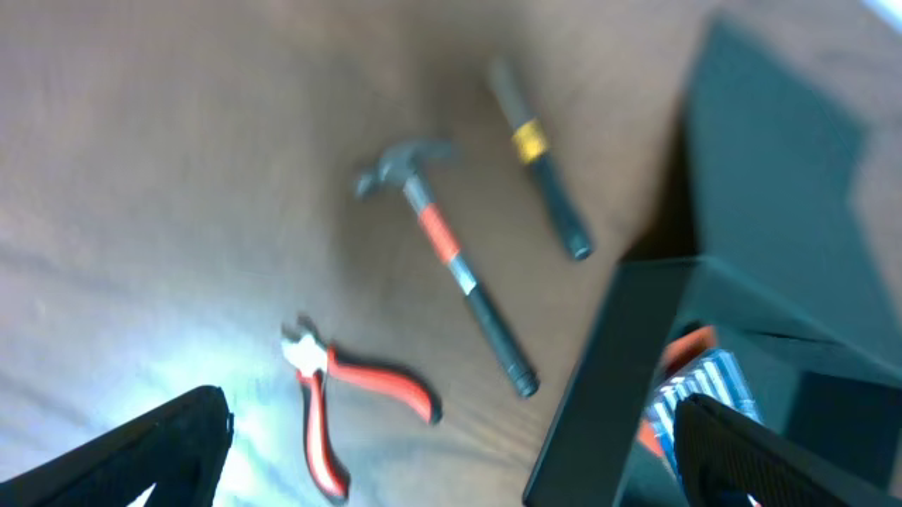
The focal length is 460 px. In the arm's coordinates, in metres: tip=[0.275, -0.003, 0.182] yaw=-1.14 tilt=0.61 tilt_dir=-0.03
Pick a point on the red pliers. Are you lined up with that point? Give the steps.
Red pliers: pixel (317, 361)
Where the gripper would land if it went straight down: (357, 333)
Offset right in the picture ≈ -0.023 m
Offset up in the picture ≈ -0.016 m
Picture right, in the arm's axes = (cos(yaw), sin(yaw)) = (cos(-1.14), sin(-1.14)) = (0.418, -0.909)
Picture up, in the arm's axes = (-sin(yaw), cos(yaw)) = (0.909, 0.418)
Move = offset right × picture right + offset up × picture up = -0.023 × (0.418, -0.909) + (-0.016) × (0.909, 0.418) = (-0.024, 0.014) m
Target = tip + move = (0.275, -0.003) + (-0.024, 0.014) = (0.251, 0.011) m
Distance to move = √((-0.024)² + 0.014²) = 0.028 m
Lined up (within 0.02 m)? 0.028 ≥ 0.02, so no
